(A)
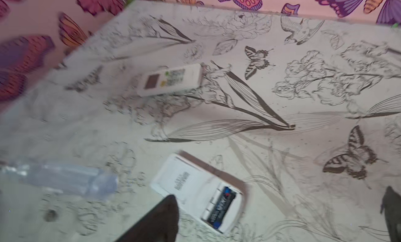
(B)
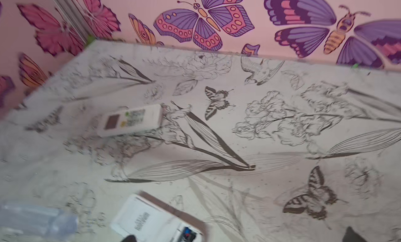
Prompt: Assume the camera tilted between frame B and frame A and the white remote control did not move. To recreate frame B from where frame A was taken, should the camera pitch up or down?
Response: Up.

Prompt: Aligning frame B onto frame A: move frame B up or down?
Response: Up.

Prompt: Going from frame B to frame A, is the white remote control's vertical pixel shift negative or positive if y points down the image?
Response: Negative.

